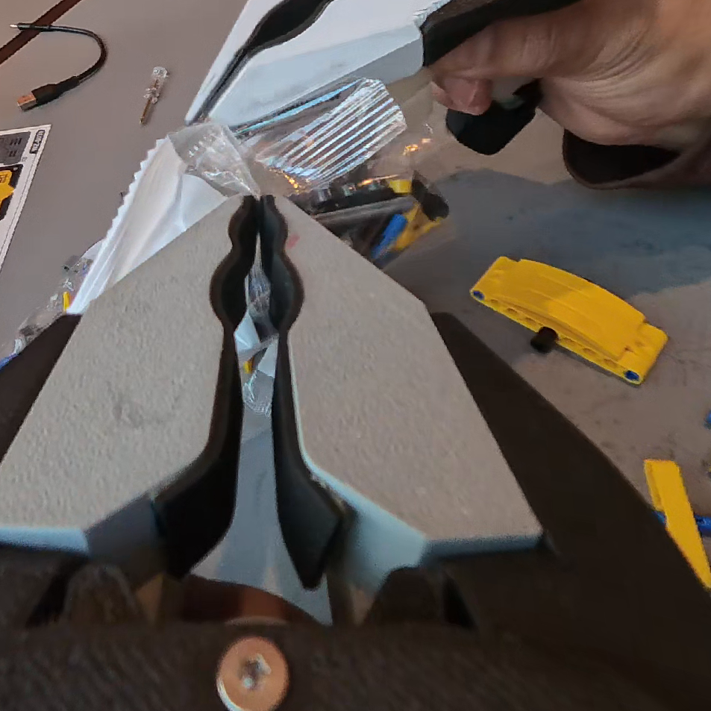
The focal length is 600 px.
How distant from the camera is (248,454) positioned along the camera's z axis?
242 millimetres

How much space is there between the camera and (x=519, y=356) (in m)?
0.264

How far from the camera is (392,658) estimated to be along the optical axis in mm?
57

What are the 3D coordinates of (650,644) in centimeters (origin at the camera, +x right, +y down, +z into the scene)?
(2.6, 2.5, 6.6)

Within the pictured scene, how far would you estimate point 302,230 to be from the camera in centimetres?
11.4

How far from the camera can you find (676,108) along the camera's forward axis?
9.32 inches

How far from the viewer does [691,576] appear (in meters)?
0.072

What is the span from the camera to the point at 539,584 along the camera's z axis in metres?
0.069

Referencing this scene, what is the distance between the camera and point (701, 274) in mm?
283

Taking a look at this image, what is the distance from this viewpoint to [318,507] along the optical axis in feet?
0.242

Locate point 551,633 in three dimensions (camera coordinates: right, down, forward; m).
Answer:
(0.017, 0.025, 0.065)
